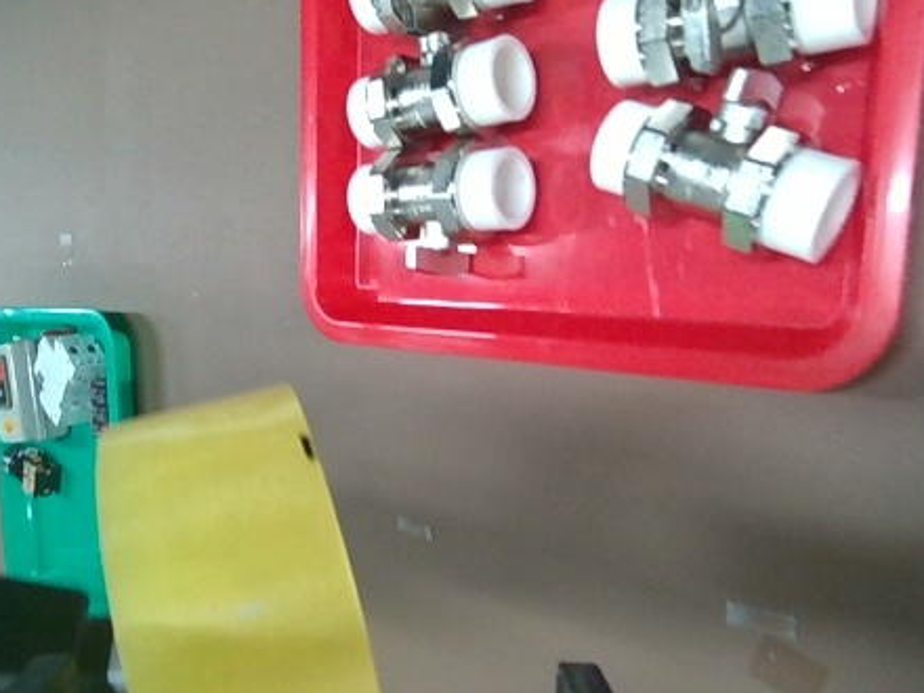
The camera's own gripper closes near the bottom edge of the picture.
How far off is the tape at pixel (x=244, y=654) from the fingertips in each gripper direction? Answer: Left: 0.6 inches; up: 0.3 inches; back: 0.1 inches
